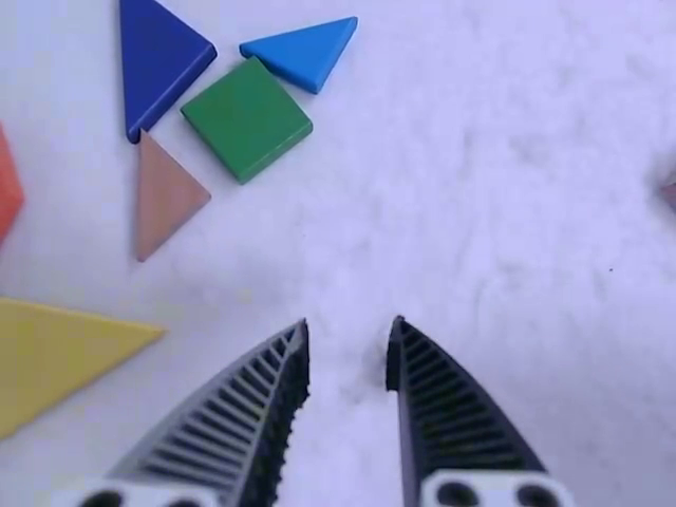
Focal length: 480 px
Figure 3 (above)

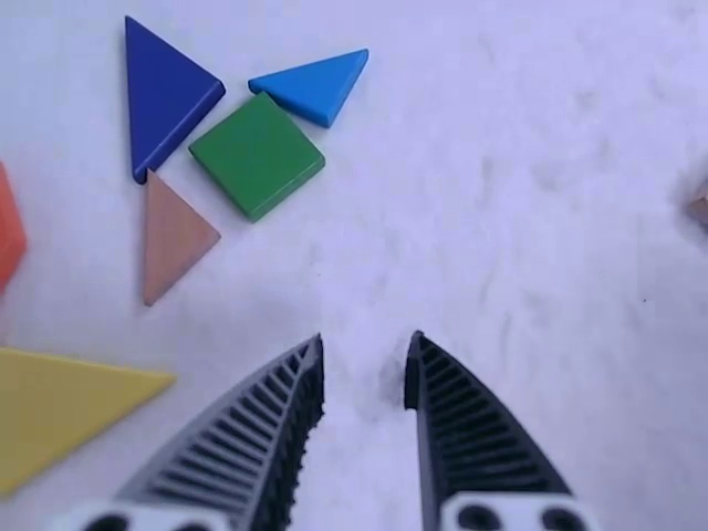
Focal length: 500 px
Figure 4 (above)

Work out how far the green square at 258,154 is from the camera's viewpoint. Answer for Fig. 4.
About 0.183 m.
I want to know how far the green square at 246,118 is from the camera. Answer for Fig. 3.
About 0.181 m.
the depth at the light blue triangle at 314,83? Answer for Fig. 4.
About 0.192 m.
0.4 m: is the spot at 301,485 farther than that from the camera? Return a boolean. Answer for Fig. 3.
False
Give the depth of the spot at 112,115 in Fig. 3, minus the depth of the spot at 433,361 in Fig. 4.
0.067 m.
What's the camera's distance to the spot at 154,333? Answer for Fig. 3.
About 0.167 m.
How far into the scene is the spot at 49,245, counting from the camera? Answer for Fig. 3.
About 0.179 m.
